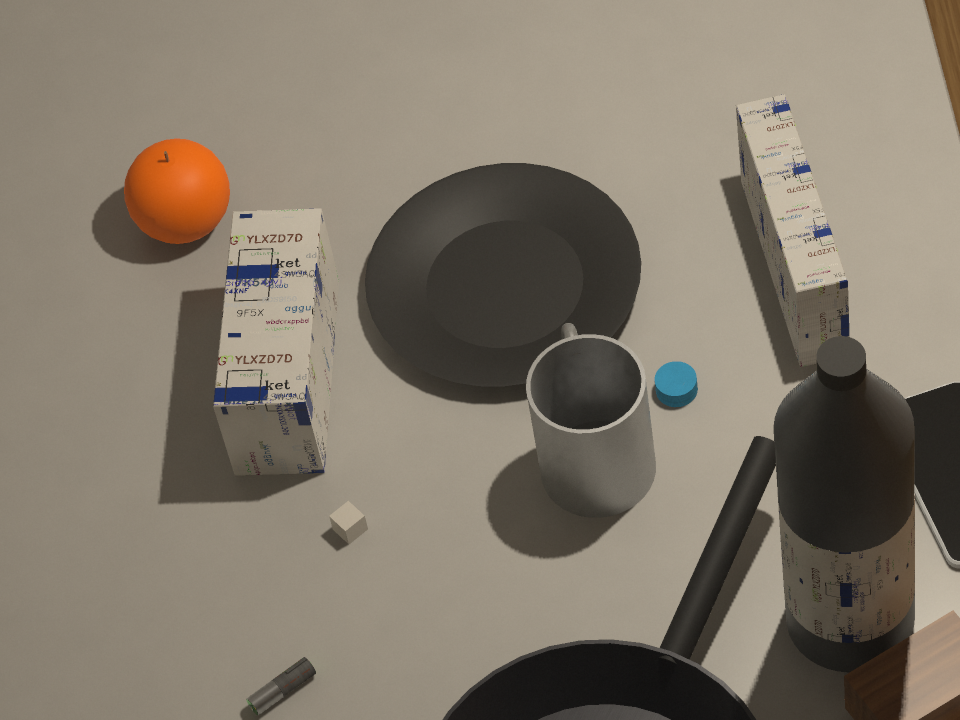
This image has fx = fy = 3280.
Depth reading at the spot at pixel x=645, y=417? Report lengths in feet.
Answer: 7.4 feet
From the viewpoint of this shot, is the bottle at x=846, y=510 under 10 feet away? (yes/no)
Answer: Yes
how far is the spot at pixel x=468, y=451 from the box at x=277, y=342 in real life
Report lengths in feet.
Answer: 0.5 feet
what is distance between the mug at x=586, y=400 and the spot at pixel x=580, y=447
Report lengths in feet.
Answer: 0.3 feet
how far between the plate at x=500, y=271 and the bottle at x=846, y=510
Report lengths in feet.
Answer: 1.5 feet
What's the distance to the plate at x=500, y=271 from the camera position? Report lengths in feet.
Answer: 8.0 feet
